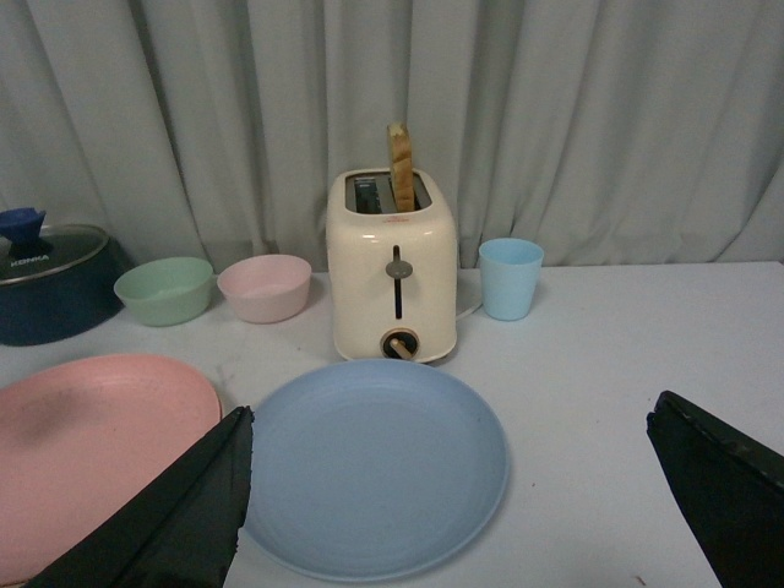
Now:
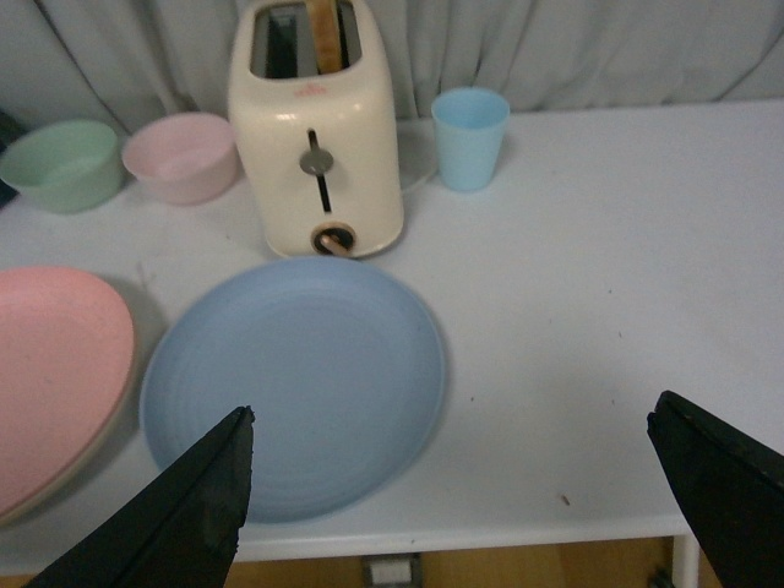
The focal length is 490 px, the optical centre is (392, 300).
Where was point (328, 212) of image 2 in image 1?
[399, 318]
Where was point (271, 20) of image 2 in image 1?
[355, 184]
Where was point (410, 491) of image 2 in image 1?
[482, 566]
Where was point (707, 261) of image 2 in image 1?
[734, 378]
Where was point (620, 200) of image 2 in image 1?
[644, 330]
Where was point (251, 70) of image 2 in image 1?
[347, 208]
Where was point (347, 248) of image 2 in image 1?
[411, 352]
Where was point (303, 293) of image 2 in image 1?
[369, 391]
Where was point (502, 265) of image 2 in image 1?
[547, 376]
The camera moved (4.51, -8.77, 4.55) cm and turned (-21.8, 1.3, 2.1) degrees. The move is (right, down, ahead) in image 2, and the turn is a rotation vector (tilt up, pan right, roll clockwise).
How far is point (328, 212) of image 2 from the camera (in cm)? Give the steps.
Same point in image 1: (399, 318)
Lens distortion: small
Without the rotation = (399, 318) rotated by (21.8, -1.3, -2.1) degrees = (385, 125)
Shift in y = 125 - 212 = -87 px
Pixels from centre = 125 - 300 = -175 px
Depth = (focal length × move down - pixels from centre × move ahead) / shift = (490 × (-8.77) - (-175) × 4.55) / (-87) = (-4297.3 - (-796.25)) / (-87) = -3501.05 / (-87) = 40.2 cm
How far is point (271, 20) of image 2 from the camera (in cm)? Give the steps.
Same point in image 1: (355, 184)
Lens distortion: small
Without the rotation = (355, 184) rotated by (21.8, -1.3, -2.1) degrees = (327, -43)
Shift in y = -43 - 20 = -63 px
Pixels from centre = -43 - 300 = -343 px
Depth = (focal length × move down - pixels from centre × move ahead) / shift = (490 × (-8.77) - (-343) × 4.55) / (-63) = (-4297.3 - (-1560.65)) / (-63) = -2736.65 / (-63) = 43.4 cm
